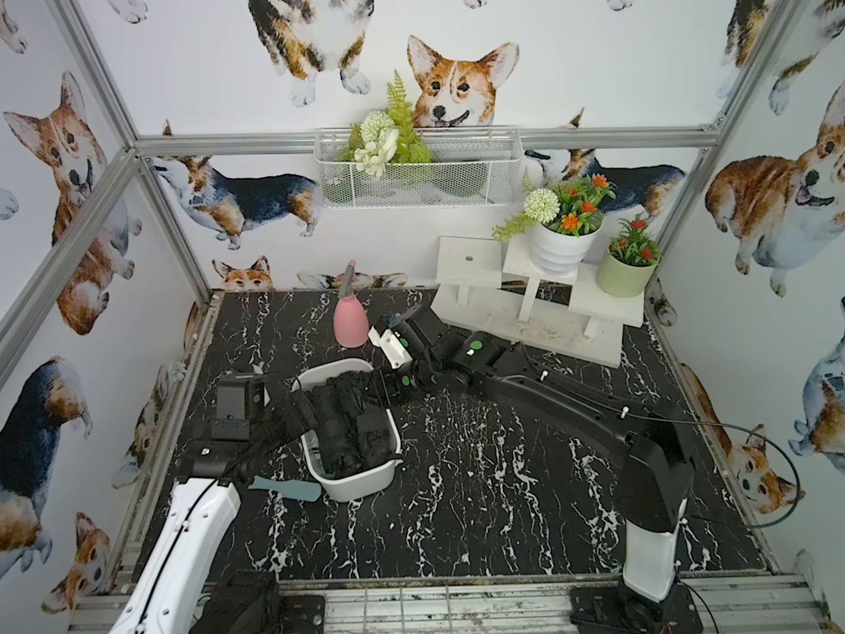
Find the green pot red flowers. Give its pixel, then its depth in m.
(626, 266), 0.942 m
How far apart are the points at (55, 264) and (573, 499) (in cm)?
96.9
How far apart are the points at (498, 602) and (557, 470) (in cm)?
27.5
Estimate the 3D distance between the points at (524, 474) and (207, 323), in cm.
86.3
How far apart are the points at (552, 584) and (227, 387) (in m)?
0.636
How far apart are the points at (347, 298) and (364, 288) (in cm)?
25.6
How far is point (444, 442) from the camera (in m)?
0.965
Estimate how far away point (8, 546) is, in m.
0.639
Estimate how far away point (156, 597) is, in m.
0.429
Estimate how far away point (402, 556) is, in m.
0.825
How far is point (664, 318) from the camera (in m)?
1.212
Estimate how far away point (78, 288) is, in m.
0.781
